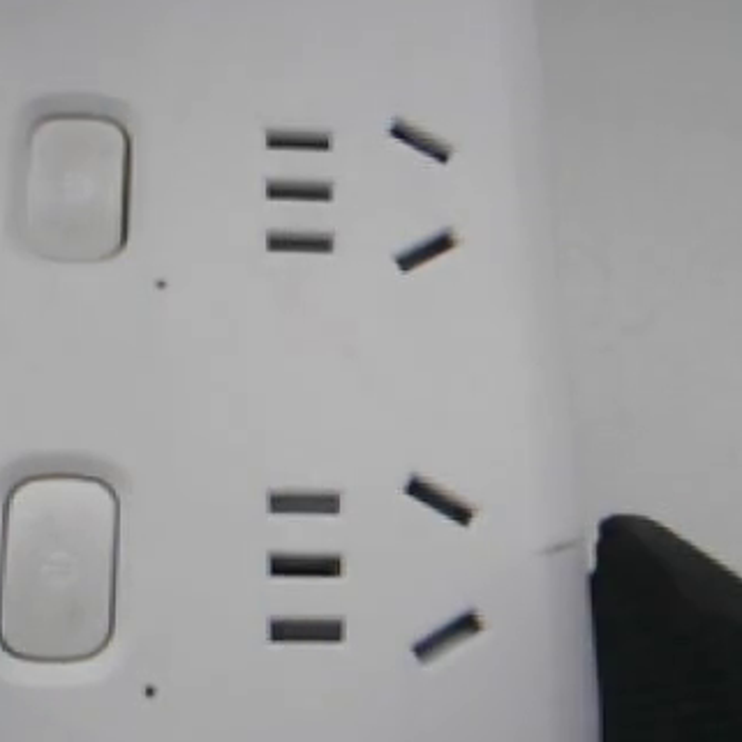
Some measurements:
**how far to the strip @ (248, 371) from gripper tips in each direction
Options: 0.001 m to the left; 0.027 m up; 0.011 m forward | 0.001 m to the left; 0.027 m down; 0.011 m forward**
0.001 m to the left; 0.027 m up; 0.011 m forward

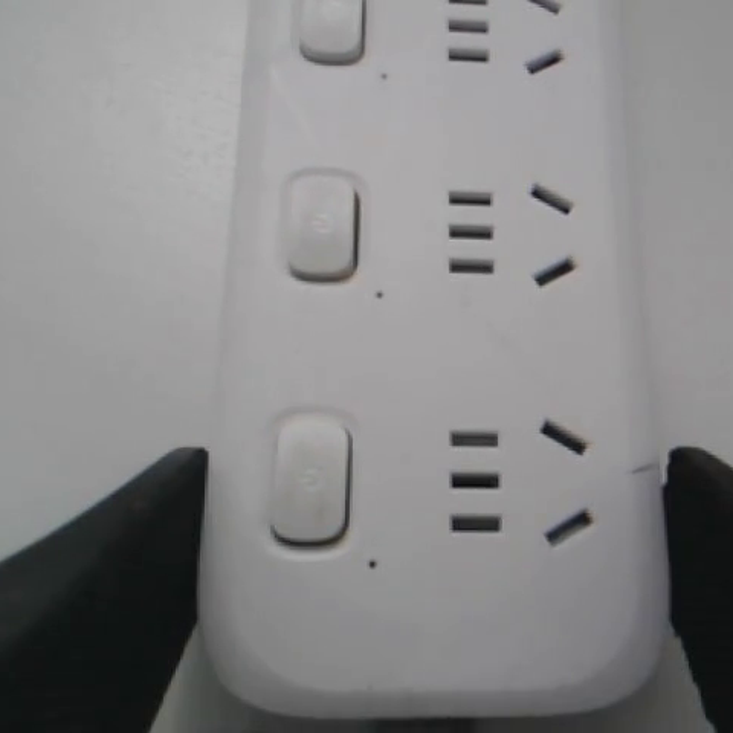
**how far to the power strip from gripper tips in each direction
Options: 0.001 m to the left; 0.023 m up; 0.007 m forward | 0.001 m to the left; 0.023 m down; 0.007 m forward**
0.001 m to the left; 0.023 m up; 0.007 m forward

